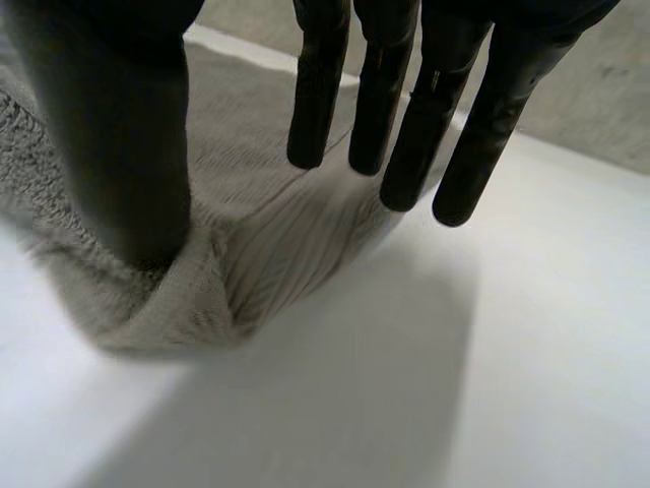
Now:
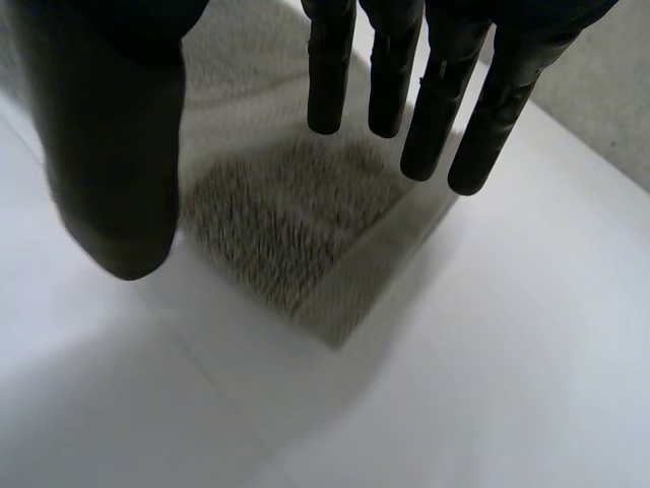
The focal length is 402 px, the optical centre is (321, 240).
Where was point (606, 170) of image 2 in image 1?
[567, 153]
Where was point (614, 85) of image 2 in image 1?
[544, 89]
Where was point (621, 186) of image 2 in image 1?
[585, 162]
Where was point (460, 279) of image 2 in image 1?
[534, 270]
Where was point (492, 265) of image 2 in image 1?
[547, 252]
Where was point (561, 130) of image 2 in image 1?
[519, 134]
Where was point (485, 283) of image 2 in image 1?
[552, 267]
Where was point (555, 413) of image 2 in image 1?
out of view
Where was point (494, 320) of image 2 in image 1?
[577, 294]
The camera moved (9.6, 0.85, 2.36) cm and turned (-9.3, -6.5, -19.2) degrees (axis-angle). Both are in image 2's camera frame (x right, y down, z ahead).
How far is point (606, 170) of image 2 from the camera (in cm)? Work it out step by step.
Same point in image 1: (567, 153)
Lens distortion: small
With the camera's turn undone = (567, 153) rotated by (9.3, 6.5, 19.2) degrees = (673, 179)
Disparity in x = 673 − 606 = 67 px
Pixels from centre = 673 − 321 = 352 px
Depth = (focal length × move right − pixels from centre × move ahead) / disparity = (402 × 9.6 − 352 × 2.36) / 67 = (3859.2 − 830.72) / 67 = 3028.48 / 67 = 45.2 cm
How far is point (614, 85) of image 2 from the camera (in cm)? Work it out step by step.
Same point in image 1: (544, 89)
Lens distortion: small
With the camera's turn undone = (544, 89) rotated by (9.3, 6.5, 19.2) degrees = (681, 100)
Disparity in x = 681 − 614 = 67 px
Pixels from centre = 681 − 321 = 360 px
Depth = (focal length × move right − pixels from centre × move ahead) / disparity = (402 × 9.6 − 360 × 2.36) / 67 = (3859.2 − 849.6) / 67 = 3009.6 / 67 = 44.9 cm
